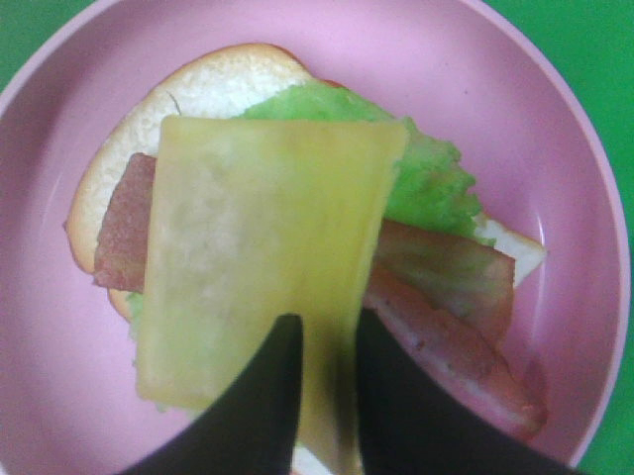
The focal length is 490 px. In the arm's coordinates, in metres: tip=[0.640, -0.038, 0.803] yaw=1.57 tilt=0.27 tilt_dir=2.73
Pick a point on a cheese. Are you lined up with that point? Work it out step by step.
Cheese: pixel (258, 257)
Going straight down, the gripper lands at: (317, 348)
Error right in the image: about -0.014 m
Error up in the image: about 0.021 m
Image right, in the arm's axes = (cos(yaw), sin(yaw)) = (cos(1.57), sin(1.57)) = (0.001, 1.000)
Image up, in the arm's axes = (-sin(yaw), cos(yaw)) = (-1.000, 0.001)
Move = error right * image right + error up * image up = -0.014 * (0.001, 1.000) + 0.021 * (-1.000, 0.001) = (-0.021, -0.014) m
Target = tip + move = (0.640, -0.038) + (-0.021, -0.014) = (0.619, -0.052) m
Distance to move = sqrt((-0.021)^2 + (-0.014)^2) = 0.025 m
Lined up (within 0.02 m)? 0.025 >= 0.02, so no
